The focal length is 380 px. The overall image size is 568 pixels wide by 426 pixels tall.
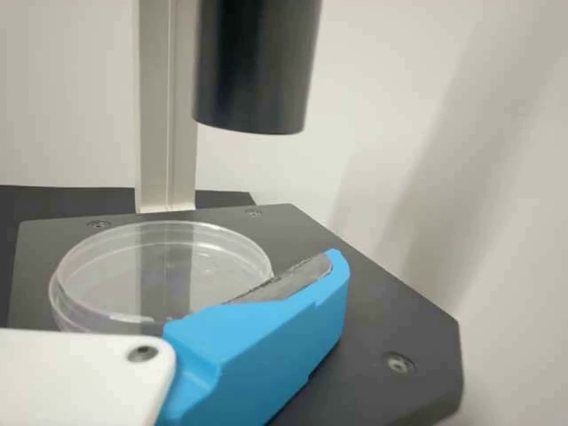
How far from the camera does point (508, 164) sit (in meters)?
0.30

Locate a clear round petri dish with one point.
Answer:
(160, 271)

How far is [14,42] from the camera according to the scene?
0.56 m

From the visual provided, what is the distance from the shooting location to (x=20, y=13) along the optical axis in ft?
1.80

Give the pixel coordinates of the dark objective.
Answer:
[257, 63]
